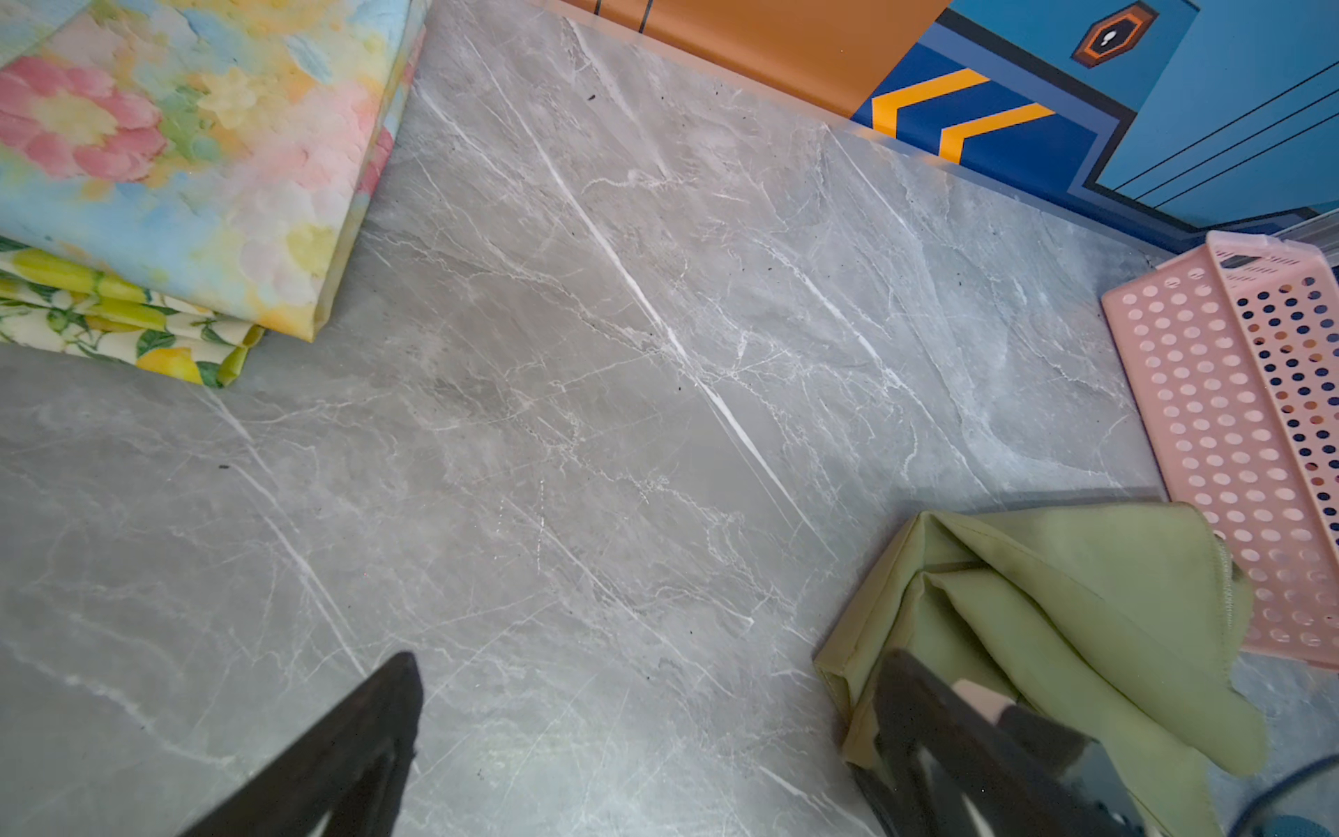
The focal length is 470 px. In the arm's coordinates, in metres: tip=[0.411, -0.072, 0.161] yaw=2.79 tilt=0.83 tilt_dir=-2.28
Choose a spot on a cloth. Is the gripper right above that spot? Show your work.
Cloth: at (1085, 608)
Going straight down, the gripper lands at: (547, 612)
Error right in the image ≈ 0.339 m
Error up in the image ≈ -0.007 m
Image right, in the arm's axes = (cos(yaw), sin(yaw)) = (cos(2.79), sin(2.79)) = (-0.939, 0.344)
Image up, in the arm's axes = (-sin(yaw), cos(yaw)) = (-0.344, -0.939)
Move = error right × image right + error up × image up = 0.339 × (-0.939, 0.344) + (-0.007) × (-0.344, -0.939) = (-0.316, 0.123) m
Target = tip + move = (0.411, -0.072) + (-0.316, 0.123) = (0.095, 0.051) m
Length of the move = √((-0.316)² + 0.123²) = 0.339 m
Lined up (within 0.02 m)? 0.339 ≥ 0.02, so no
